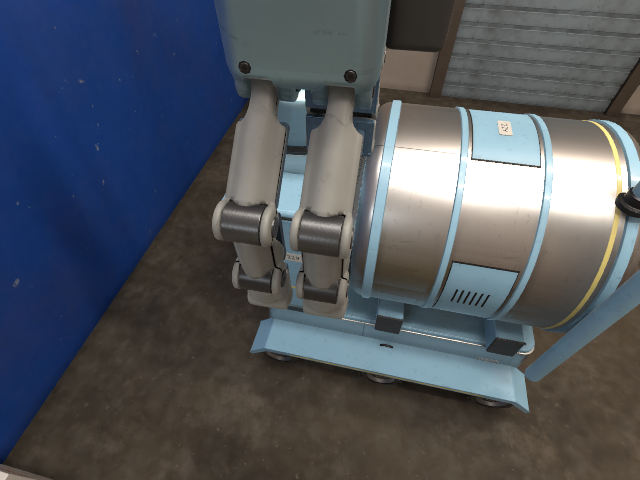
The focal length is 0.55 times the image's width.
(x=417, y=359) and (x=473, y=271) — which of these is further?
(x=417, y=359)

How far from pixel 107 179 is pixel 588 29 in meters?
2.115

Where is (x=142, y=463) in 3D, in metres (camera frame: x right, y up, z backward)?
(-0.447, -0.563, -0.910)

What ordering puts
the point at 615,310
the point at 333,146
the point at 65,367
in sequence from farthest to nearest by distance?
1. the point at 65,367
2. the point at 615,310
3. the point at 333,146

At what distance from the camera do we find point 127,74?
3.627 feet

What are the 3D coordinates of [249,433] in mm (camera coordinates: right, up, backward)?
(-186, -510, -952)

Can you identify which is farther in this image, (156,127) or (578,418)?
(156,127)

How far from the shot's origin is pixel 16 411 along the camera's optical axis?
3.035ft

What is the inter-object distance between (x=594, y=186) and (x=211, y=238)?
117.8cm

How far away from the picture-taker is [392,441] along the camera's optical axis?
93.8 cm

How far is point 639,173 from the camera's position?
56.5 cm

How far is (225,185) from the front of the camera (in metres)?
1.575

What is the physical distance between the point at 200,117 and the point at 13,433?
1.238 meters

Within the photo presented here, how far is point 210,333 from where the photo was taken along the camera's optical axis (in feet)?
3.719

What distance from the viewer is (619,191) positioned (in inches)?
22.19

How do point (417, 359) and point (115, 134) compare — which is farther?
point (115, 134)

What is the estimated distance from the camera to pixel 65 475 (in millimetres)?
895

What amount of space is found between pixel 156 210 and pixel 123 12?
0.636 metres

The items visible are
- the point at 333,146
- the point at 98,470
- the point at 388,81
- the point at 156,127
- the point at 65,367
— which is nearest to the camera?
the point at 333,146

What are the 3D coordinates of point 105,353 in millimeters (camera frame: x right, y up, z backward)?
(-650, -344, -1094)

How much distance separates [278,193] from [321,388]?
3.261ft

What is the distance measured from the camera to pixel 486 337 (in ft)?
2.789

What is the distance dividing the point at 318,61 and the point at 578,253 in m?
0.625
